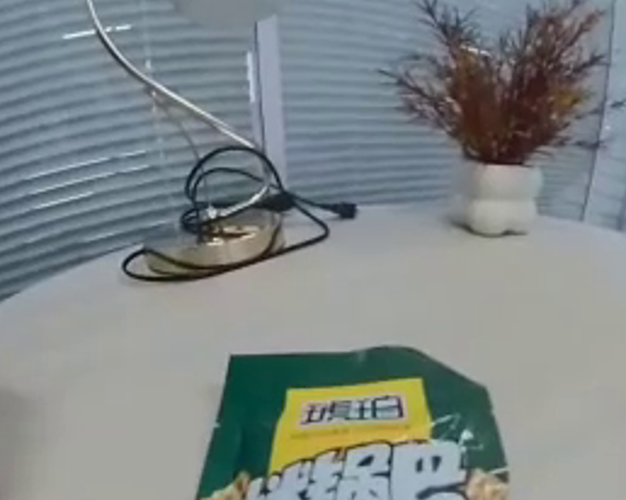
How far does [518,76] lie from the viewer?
0.341 m

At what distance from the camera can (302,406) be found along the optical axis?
0.451 feet

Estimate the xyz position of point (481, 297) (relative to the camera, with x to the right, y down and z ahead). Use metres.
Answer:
(0.123, 0.031, 0.250)

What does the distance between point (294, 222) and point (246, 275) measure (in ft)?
0.513

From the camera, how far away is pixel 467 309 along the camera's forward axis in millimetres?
234

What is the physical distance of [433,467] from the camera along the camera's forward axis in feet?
0.324

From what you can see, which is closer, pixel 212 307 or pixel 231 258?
pixel 212 307

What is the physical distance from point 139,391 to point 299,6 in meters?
0.598

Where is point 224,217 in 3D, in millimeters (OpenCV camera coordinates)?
(-92, -36, 391)

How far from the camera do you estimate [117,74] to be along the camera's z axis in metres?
0.497

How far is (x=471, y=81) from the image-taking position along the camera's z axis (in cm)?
37.2

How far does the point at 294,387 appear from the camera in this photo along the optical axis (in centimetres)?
14.5

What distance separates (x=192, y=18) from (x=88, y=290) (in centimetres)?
28.6

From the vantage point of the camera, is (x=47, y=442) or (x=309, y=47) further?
(x=309, y=47)

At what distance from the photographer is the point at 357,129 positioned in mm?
664

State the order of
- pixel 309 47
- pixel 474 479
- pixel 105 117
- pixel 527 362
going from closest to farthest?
pixel 474 479
pixel 527 362
pixel 105 117
pixel 309 47

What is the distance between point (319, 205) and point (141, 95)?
308 mm

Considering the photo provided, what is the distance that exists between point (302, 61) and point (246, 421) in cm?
58.4

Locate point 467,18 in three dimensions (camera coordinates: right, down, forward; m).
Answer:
(0.295, -0.488, 0.688)

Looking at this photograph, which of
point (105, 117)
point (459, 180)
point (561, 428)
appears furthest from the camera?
point (105, 117)

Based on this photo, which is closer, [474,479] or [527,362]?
[474,479]

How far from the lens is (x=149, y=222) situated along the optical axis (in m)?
0.574

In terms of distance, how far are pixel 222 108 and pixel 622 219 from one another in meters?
1.603
